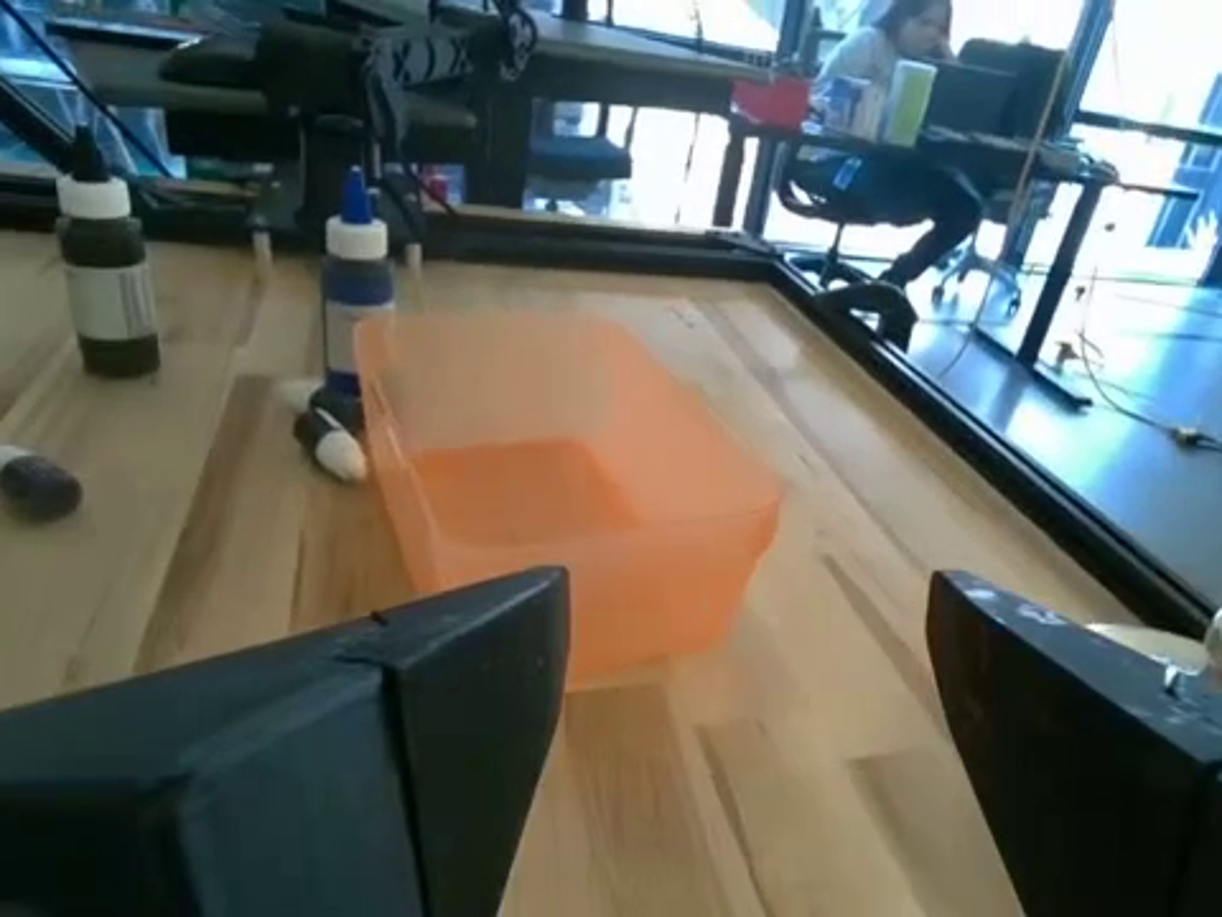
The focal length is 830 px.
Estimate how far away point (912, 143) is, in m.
2.297
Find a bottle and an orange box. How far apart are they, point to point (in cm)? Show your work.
Bottle: pixel (98, 230), depth ≈ 37.5 cm
Orange box: pixel (556, 459), depth ≈ 40.5 cm
Gap in the image plane ≈ 23.2 cm
Depth gap = 40.5 - 37.5 = 3.0 cm
Total distance = √(gap in the image plane² + depth gap²) = √(23.2² + 3.0²) = 23.4 cm
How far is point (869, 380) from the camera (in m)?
0.583
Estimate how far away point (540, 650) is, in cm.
9.0
